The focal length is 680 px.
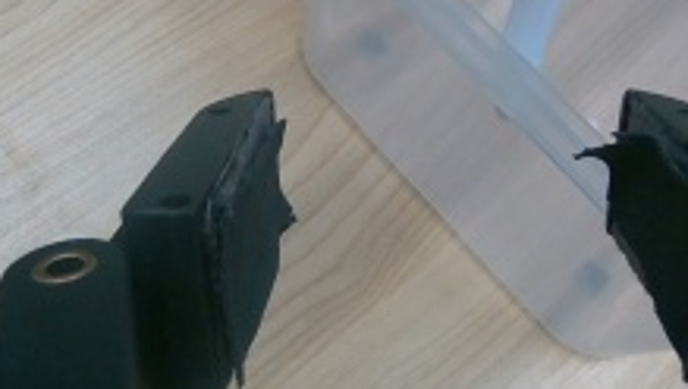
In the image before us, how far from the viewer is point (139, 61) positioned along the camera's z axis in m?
0.253

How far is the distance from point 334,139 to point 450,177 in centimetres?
4.8

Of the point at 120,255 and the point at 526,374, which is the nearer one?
the point at 120,255

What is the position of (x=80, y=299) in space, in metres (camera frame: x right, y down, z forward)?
(-0.026, 0.010, 0.071)

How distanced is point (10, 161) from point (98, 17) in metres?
0.062

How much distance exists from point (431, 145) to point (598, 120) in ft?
0.275

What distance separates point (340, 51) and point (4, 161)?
118 millimetres

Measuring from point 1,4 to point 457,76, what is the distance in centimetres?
17.5

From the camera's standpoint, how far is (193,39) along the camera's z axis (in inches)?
10.15

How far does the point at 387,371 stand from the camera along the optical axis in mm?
228

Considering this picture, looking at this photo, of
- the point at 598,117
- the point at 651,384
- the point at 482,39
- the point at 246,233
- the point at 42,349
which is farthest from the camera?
the point at 598,117

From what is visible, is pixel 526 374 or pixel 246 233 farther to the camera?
pixel 526 374

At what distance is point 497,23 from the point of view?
27.2 cm

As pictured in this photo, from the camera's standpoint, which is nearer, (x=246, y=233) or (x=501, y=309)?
(x=246, y=233)

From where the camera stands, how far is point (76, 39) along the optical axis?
0.253m

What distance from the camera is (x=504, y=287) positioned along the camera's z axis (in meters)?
0.240

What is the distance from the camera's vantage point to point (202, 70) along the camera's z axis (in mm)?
254

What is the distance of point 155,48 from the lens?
25.5cm

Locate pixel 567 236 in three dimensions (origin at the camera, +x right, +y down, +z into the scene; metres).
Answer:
(0.072, 0.014, 0.215)

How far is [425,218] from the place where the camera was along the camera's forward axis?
246mm

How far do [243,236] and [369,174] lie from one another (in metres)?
0.161

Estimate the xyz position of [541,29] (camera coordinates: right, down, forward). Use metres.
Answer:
(0.045, -0.037, 0.150)

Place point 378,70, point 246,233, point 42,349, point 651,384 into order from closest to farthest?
point 42,349 < point 246,233 < point 378,70 < point 651,384
